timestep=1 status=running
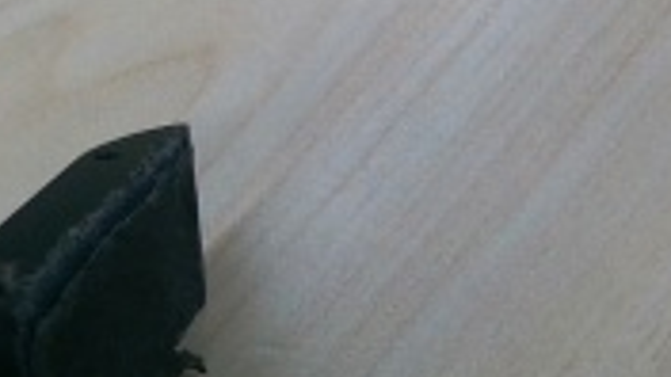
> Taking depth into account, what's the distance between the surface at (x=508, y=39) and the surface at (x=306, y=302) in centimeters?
4.7
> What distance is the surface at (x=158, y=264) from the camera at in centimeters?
8.1
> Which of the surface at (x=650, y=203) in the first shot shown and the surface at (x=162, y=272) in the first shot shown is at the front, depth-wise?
surface at (x=162, y=272) in the first shot shown
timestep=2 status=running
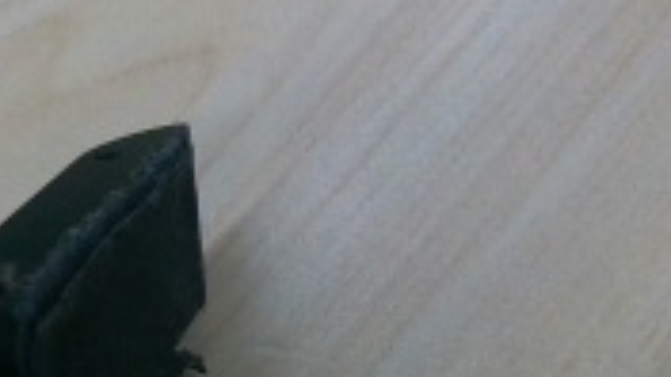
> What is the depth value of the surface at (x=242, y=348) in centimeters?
10.4
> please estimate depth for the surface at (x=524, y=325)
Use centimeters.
10.0
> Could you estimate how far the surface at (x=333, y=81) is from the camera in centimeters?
11.8
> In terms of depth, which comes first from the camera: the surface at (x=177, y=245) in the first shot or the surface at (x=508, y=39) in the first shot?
surface at (x=177, y=245) in the first shot
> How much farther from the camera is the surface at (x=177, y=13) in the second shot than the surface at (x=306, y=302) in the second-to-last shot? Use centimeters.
2.0
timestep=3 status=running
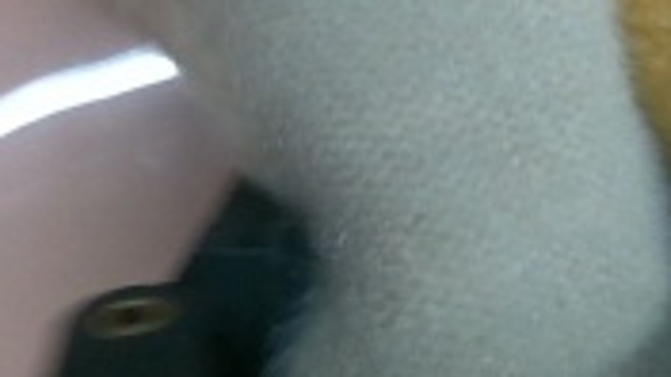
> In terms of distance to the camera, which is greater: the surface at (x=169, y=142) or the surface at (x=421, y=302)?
surface at (x=169, y=142)
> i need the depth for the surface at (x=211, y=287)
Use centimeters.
7.7
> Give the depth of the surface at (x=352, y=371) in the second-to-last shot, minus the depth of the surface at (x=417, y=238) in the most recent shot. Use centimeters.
2.3
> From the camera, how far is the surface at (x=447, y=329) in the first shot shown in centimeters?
10.1
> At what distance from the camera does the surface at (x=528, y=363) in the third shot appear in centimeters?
7.7
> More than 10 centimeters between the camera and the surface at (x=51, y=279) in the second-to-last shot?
No.
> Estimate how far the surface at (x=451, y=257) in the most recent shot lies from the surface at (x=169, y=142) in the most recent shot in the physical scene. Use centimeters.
6.9
